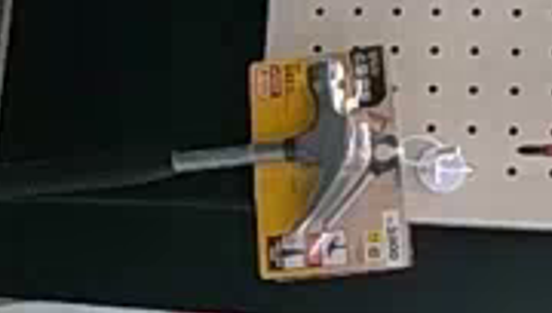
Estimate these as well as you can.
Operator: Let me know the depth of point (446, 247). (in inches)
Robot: ~19.6 inches.
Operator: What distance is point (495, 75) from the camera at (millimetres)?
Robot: ~472 millimetres.
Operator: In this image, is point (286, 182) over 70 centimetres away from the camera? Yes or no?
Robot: No.
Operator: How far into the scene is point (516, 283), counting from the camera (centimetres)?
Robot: ~47.9 centimetres.
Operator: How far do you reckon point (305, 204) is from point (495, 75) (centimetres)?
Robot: ~17.8 centimetres.
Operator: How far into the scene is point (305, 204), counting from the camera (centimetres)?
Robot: ~40.7 centimetres.
